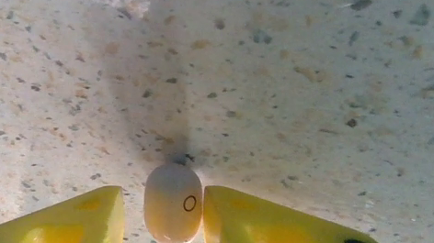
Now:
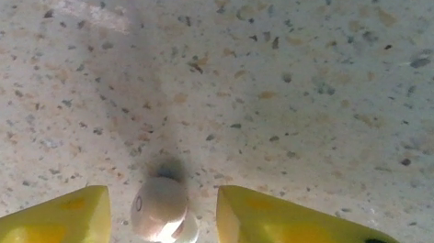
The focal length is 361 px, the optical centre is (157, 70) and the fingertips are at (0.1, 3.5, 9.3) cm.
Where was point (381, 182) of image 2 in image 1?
[327, 147]
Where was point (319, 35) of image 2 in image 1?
out of view
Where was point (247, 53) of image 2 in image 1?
out of view
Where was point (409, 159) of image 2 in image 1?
[355, 119]
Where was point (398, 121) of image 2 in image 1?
[341, 75]
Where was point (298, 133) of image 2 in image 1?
[236, 89]
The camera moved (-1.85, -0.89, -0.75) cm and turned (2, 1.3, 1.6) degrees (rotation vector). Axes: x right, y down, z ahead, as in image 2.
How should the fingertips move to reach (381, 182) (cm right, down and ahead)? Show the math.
In image 1: (327, 147)
Lens distortion: small
With the camera's turn undone = (327, 147) rotated by (-2, -1.3, -1.6) degrees = (321, 155)
Disparity in x = 321 - 381 = -60 px
Pixels from centre = 321 - 157 = 164 px
Depth = (focal length · move right - pixels from centre · move ahead) / disparity = (361 · (-1.85) - 164 · (-0.75)) / (-60) = (-667.85 - (-123)) / (-60) = -544.85 / (-60) = 9.1 cm
Right of the camera = (x - centre x) · depth / focal length = (381 - 157) · 9.1 / 361 = 5.6 cm
Down from the camera = (y - centre y) · depth / focal length = (182 - 70) · 9.1 / 361 = 2.8 cm
Offset = (right, down, depth) - fingertips = (5.6, 2.8, 9.1) - (0.1, 3.5, 9.3) = (5.5, -0.7, -0.2) cm
Between the fingers? no
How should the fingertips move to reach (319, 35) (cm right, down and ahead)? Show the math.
In image 1: out of view, so can't triangulate
Depth by eye ≈ 7.4 cm
Right of the camera = (x - centre x) · depth / focal length = (319 - 157) · 7.4 / 361 = 3.3 cm
Down from the camera = (y - centre y) · depth / focal length = (35 - 70) · 7.4 / 361 = -0.7 cm
Offset = (right, down, depth) - fingertips = (3.3, -0.7, 7.4) - (0.1, 3.5, 9.3) = (3.2, -4.2, -1.9) cm
Between the fingers? no
